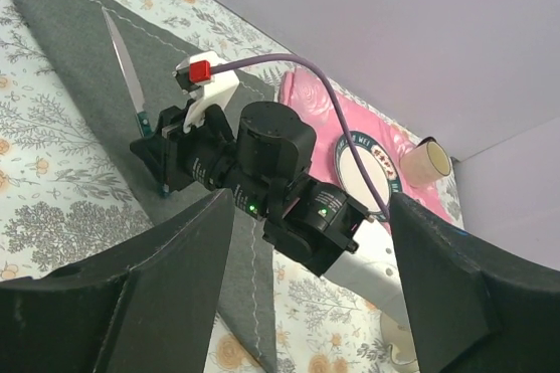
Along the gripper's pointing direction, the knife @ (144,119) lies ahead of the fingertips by 24.8 centimetres.
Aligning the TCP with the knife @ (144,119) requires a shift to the left.
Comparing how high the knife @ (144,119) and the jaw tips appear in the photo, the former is higher.
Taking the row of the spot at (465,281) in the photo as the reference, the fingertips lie above it.
